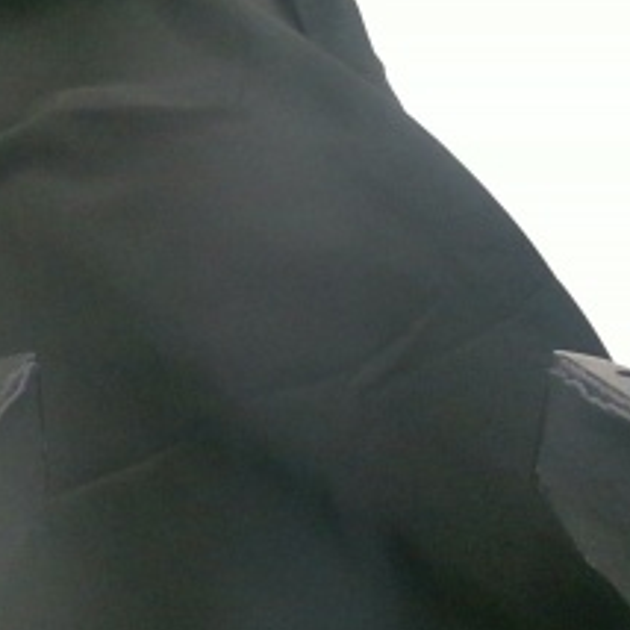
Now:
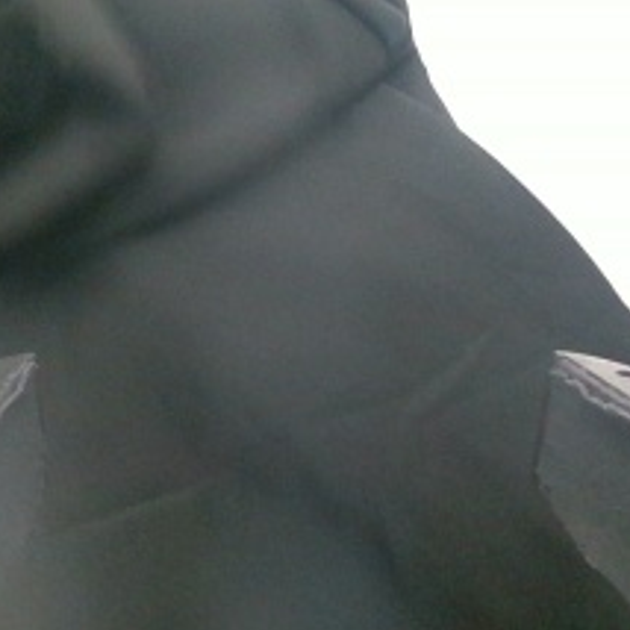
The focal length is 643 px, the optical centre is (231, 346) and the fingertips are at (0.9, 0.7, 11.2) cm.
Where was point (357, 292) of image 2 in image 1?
[309, 275]
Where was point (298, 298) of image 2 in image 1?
[253, 283]
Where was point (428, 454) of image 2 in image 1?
[373, 423]
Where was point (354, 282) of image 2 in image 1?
[306, 265]
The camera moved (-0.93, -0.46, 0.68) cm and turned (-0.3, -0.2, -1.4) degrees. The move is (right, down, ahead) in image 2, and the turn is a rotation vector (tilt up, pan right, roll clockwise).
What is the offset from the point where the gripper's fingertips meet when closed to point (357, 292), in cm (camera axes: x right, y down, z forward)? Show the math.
In image 1: (309, 275)
Lens distortion: small
Without the rotation = (309, 275) rotated by (0.3, 0.2, 1.4) degrees = (313, 274)
Shift in x = 313 − 357 = -44 px
Pixels from centre = 313 − 231 = 82 px
Depth = (focal length × move right − pixels from centre × move ahead) ÷ shift = (643 × (-0.93) − 82 × 0.68) ÷ (-44) = (-597.99 − 55.76) ÷ (-44) = -653.75 ÷ (-44) = 14.9 cm
Right of the camera = (x − centre x) × depth ÷ focal length = (357 − 231) × 14.9 ÷ 643 = 2.9 cm
Down from the camera = (y − centre y) × depth ÷ focal length = (292 − 346) × 14.9 ÷ 643 = -1.3 cm
From the fingertips = (right, down, depth) − fingertips = (2.9, -1.3, 14.9) − (0.9, 0.7, 11.2) = (2.0, -2.0, 3.7) cm
Between the fingers? no
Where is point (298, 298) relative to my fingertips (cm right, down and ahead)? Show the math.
In image 1: (253, 283)
Lens distortion: small
Without the rotation = (253, 283) rotated by (0.3, 0.2, 1.4) degrees = (257, 280)
Shift in x = 257 − 298 = -41 px
Pixels from centre = 257 − 231 = 26 px
Depth = (focal length × move right − pixels from centre × move ahead) ÷ shift = (643 × (-0.93) − 26 × 0.68) ÷ (-41) = (-597.99 − 17.68) ÷ (-41) = -615.67 ÷ (-41) = 15.0 cm
Right of the camera = (x − centre x) × depth ÷ focal length = (298 − 231) × 15.0 ÷ 643 = 1.6 cm
Down from the camera = (y − centre y) × depth ÷ focal length = (298 − 346) × 15.0 ÷ 643 = -1.1 cm
From the fingertips = (right, down, depth) − fingertips = (1.6, -1.1, 15.0) − (0.9, 0.7, 11.2) = (0.7, -1.8, 3.8) cm
Between the fingers? no
